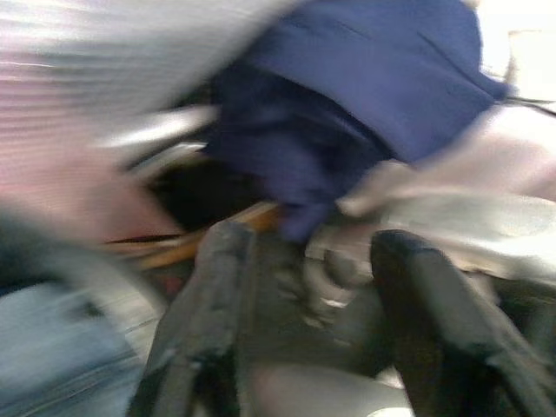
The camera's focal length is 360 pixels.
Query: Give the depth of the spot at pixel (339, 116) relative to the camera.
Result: Approx. 21.7 centimeters
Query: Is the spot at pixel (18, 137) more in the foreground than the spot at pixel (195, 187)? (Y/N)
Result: Y
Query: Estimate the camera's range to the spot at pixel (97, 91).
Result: Approx. 19.3 centimeters
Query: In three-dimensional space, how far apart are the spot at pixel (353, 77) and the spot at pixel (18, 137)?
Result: Approx. 19.1 centimeters
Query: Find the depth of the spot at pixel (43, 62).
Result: Approx. 16.0 centimeters
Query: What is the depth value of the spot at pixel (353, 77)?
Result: Approx. 21.0 centimeters
